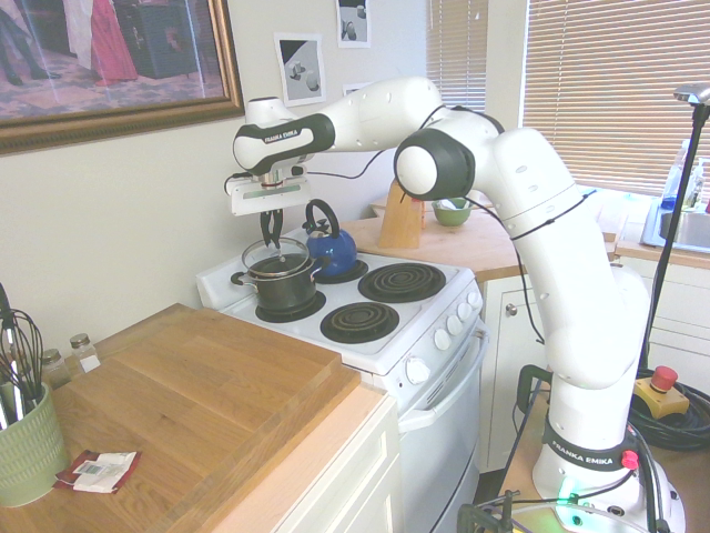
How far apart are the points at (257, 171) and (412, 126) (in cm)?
33.3
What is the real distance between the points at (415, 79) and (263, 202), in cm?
49.8
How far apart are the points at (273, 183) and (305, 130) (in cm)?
28.0
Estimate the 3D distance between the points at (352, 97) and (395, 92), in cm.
9.2
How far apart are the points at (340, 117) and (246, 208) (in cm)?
38.3
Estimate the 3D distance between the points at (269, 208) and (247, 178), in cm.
8.6
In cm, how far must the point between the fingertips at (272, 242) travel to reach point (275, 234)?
2.8
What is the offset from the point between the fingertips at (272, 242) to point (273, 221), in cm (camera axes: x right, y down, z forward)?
1.0, -5.0, -3.7
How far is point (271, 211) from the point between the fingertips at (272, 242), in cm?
8.5
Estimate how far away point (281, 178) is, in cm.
101.2
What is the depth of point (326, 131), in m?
0.743
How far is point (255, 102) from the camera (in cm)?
92.2
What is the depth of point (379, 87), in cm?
70.3
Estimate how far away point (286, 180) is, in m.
1.034
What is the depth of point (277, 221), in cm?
109.0
